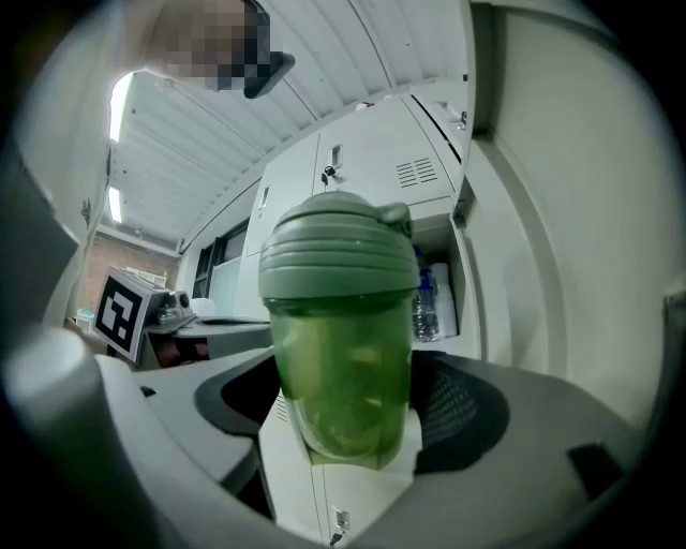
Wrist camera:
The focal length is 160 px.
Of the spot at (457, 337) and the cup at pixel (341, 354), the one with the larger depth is the spot at (457, 337).
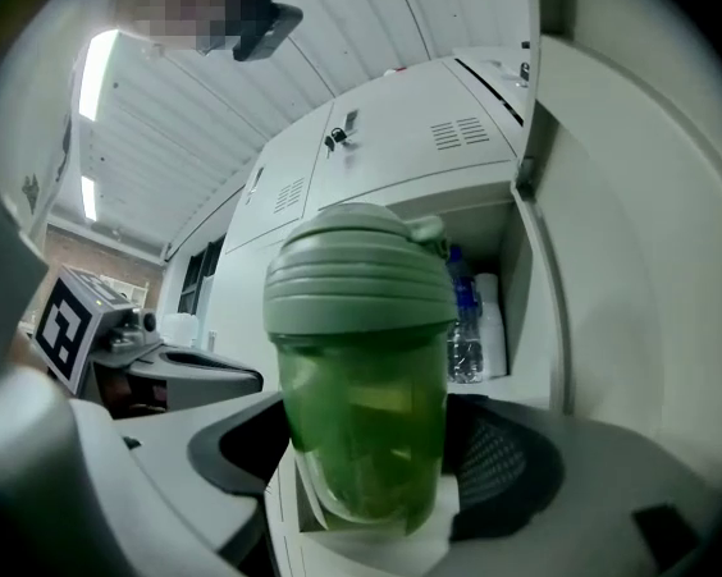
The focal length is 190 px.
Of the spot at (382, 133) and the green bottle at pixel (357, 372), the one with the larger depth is the spot at (382, 133).
